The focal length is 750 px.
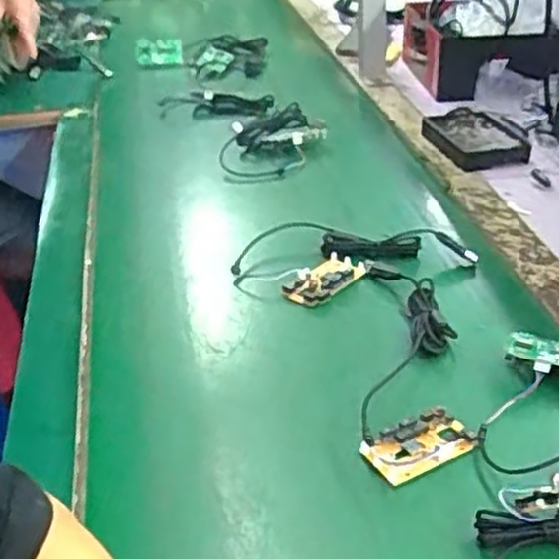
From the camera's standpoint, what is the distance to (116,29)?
1883 mm

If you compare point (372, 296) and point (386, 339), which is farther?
point (372, 296)

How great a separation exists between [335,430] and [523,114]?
31.07 inches

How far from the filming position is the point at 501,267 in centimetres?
76.2

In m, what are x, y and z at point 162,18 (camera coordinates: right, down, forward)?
(-0.310, -0.697, 2.332)

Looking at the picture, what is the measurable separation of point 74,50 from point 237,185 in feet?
2.54

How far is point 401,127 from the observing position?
115.5 centimetres

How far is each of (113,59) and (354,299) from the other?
41.50 inches

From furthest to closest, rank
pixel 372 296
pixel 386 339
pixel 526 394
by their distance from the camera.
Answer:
1. pixel 372 296
2. pixel 386 339
3. pixel 526 394

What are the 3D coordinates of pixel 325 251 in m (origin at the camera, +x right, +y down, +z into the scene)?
(0.050, -0.025, 0.800)

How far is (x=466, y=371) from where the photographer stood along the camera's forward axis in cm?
61.9

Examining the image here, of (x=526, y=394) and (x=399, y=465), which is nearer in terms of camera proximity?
(x=399, y=465)

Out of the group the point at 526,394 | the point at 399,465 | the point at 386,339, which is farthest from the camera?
the point at 386,339

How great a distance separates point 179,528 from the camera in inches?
18.55

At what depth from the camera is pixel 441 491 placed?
0.49 meters

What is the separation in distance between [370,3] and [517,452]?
1107 mm

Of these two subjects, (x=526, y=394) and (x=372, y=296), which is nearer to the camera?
(x=526, y=394)

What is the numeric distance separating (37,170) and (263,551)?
39.51 inches

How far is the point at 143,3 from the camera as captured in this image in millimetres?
2363

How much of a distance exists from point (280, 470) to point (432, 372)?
0.17 metres

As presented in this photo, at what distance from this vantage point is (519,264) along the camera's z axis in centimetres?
75.8

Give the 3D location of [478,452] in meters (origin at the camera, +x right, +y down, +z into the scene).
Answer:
(0.141, 0.121, 0.509)

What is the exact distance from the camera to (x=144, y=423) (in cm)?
60.6
